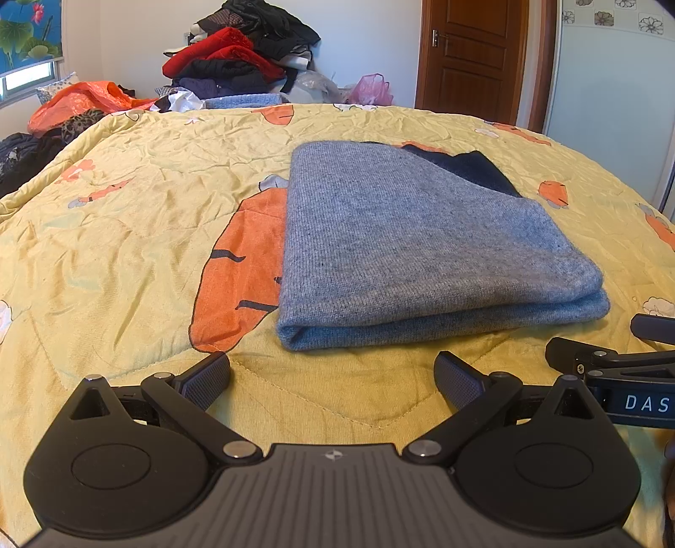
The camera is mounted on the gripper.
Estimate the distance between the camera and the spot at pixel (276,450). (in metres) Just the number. 0.060
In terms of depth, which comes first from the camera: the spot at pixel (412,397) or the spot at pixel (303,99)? spot at pixel (412,397)
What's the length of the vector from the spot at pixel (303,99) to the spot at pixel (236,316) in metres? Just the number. 1.837
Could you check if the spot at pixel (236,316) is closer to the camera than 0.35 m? yes
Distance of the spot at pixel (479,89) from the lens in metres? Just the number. 1.957
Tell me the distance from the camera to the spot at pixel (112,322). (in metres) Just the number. 0.158
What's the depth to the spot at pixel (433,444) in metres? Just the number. 0.061
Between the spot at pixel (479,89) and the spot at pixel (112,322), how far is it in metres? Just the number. 2.689
